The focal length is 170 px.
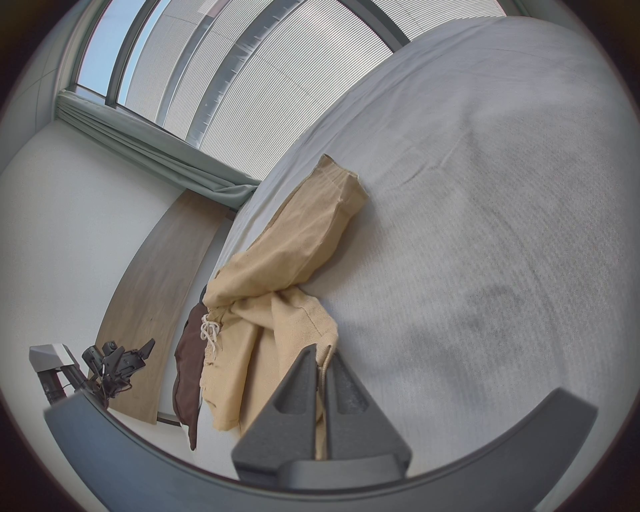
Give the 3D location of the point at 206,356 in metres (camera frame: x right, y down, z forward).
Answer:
(-0.258, 0.230, 0.321)

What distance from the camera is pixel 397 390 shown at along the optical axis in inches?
2.80

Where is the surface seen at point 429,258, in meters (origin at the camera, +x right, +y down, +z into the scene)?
(0.064, 0.001, 0.089)

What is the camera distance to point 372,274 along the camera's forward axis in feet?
0.38

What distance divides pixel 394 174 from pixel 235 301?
0.27 metres

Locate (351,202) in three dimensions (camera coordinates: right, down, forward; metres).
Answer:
(0.023, -0.038, 0.116)

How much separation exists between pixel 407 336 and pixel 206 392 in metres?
0.33

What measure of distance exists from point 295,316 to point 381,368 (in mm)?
68

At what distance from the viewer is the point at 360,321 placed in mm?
108

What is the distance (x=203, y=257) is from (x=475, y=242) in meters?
1.24

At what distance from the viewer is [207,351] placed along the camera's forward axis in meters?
0.33

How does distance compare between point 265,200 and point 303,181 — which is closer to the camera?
point 303,181

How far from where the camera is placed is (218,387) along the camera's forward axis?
0.19 meters

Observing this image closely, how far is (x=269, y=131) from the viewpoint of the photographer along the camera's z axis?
37.58 inches

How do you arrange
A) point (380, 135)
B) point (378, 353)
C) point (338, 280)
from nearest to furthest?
1. point (378, 353)
2. point (338, 280)
3. point (380, 135)

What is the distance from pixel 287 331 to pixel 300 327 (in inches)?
0.46

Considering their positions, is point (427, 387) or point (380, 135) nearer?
point (427, 387)

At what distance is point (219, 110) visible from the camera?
2.663 feet

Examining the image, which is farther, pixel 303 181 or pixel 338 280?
pixel 303 181

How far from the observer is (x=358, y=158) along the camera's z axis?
0.21m

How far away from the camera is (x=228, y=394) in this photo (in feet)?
0.51

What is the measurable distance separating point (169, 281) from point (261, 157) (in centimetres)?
99.0

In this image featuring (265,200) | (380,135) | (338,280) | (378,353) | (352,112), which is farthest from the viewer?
(265,200)
